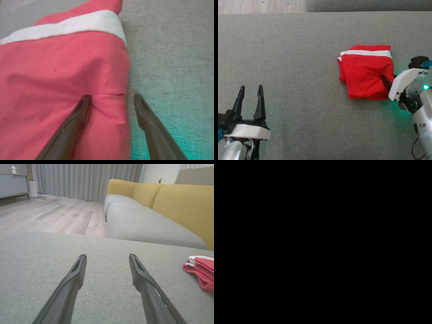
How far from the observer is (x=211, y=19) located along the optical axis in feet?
0.320

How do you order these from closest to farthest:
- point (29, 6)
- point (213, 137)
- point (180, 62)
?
point (213, 137) → point (180, 62) → point (29, 6)

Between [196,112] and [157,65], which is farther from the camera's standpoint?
[157,65]

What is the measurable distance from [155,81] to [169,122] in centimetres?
3.4

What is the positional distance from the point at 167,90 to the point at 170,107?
1.4 cm

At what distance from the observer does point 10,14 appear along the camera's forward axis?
0.937 ft

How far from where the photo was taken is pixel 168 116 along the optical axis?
3.28 inches

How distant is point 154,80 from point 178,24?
0.063 metres

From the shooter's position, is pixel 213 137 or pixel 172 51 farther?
pixel 172 51

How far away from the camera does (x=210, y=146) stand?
0.070 metres

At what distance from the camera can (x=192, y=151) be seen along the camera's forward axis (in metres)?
0.074

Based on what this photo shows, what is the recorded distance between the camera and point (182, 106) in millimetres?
81

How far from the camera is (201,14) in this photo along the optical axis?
0.335ft

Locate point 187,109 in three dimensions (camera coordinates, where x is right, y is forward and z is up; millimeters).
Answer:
(62, 80, -22)

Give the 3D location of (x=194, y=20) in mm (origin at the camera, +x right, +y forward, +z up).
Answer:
(83, 103, 57)

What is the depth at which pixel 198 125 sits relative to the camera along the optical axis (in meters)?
0.075

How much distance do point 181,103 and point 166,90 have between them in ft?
0.049

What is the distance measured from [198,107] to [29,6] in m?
0.357

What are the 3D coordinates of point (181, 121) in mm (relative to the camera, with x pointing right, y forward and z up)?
(57, 79, -32)

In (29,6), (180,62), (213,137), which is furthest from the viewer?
(29,6)

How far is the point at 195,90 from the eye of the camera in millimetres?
81

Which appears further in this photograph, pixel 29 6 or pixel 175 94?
pixel 29 6
